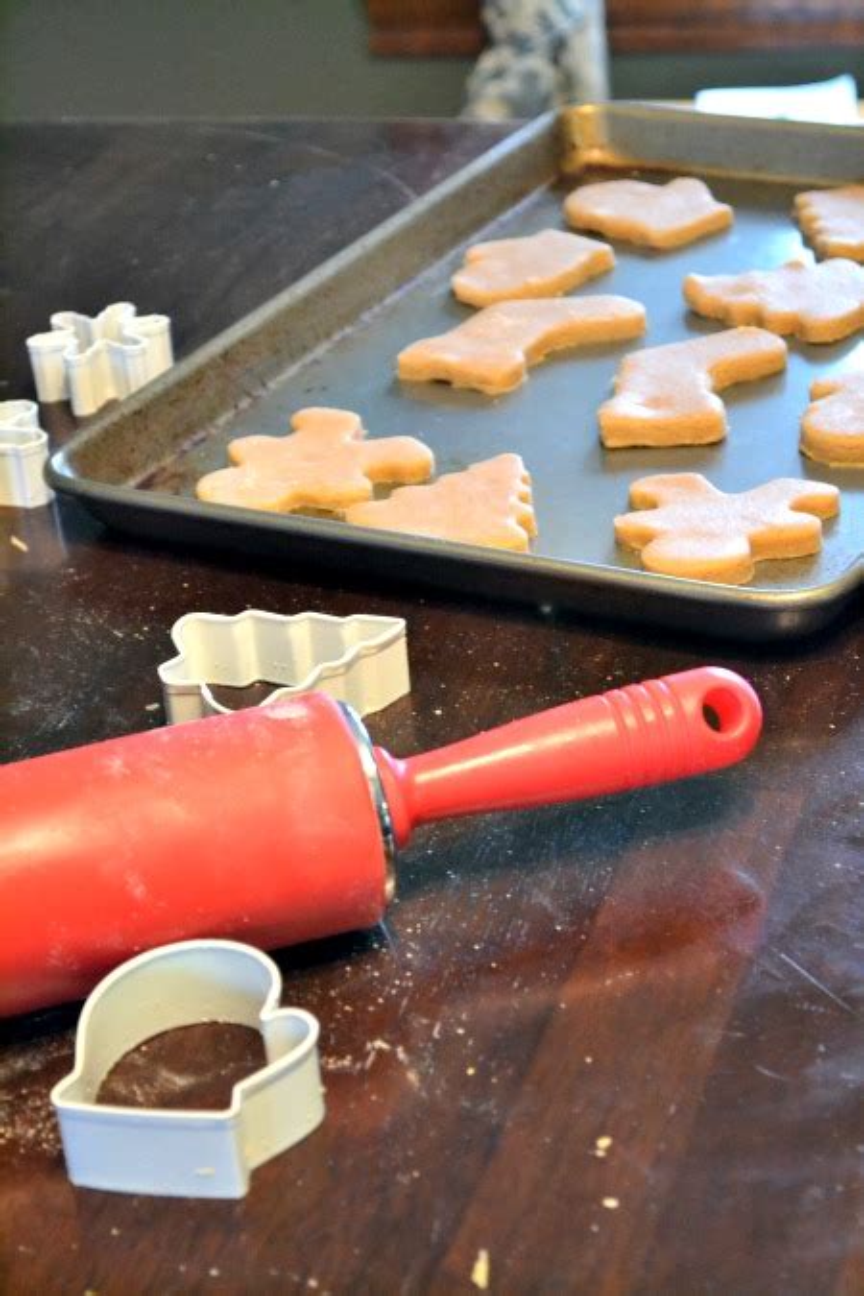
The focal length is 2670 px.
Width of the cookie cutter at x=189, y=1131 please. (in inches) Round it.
Around 3 in, I'd say.
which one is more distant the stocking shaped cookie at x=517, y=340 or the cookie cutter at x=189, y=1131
It's the stocking shaped cookie.
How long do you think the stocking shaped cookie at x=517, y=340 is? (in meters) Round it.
Maybe 0.09 m.
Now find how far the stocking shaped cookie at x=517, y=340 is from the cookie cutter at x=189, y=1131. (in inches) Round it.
approx 16 in
